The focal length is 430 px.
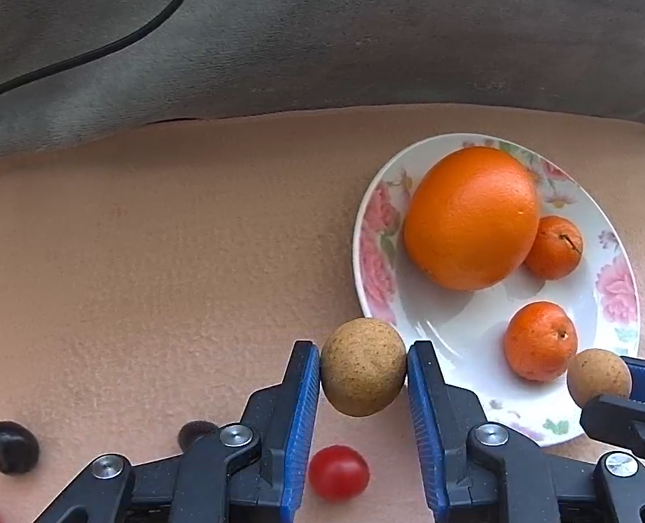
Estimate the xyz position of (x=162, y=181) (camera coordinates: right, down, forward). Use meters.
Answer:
(-0.087, -0.042, 0.220)

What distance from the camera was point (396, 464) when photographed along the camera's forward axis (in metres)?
0.18

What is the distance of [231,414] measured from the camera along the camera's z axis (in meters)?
0.18

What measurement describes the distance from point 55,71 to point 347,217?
162mm

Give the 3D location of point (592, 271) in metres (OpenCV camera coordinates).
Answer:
(0.167, 0.008, 0.230)

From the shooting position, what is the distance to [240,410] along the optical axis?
182 mm

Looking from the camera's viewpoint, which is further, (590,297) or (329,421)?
(590,297)

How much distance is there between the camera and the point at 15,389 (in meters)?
0.16

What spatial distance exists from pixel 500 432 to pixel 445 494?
0.061 feet

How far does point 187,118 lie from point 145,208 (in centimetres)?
5.4

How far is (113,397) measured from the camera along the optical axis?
0.17 m

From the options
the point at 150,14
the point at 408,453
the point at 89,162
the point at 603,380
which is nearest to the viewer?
the point at 603,380

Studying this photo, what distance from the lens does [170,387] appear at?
0.590 ft

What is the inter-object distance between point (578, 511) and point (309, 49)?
198 millimetres

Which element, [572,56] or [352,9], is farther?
[572,56]

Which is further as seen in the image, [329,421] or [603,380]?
[329,421]

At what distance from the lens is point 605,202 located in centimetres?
28.4

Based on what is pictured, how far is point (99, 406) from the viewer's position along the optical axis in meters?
0.17

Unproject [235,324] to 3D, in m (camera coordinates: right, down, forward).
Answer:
(-0.041, 0.030, 0.198)

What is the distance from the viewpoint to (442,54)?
0.21 metres

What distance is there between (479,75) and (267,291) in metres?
0.19

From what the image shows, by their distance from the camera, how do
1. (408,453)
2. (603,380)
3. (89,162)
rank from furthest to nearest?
(89,162) → (408,453) → (603,380)

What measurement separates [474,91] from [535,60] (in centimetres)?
4.8
